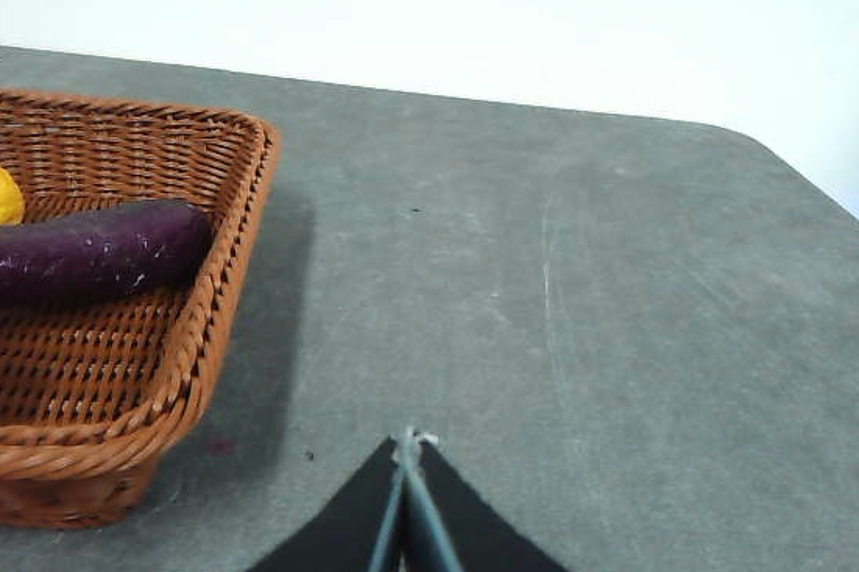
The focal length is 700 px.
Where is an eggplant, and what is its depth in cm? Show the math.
Location: (111, 253)
Edge pixels: (50, 221), (63, 301)
Size in pixels = √((63 − 50)² + (301 − 221)²) = 81 px
True size ≈ 3.5 cm
Depth = focal length × true size ÷ size in pixels = 700 × 3.5 ÷ 81 = 30.2 cm
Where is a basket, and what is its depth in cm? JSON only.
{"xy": [105, 385], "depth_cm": 29.2}
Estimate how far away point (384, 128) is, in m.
0.631
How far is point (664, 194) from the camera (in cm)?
58.0
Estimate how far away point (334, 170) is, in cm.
53.6
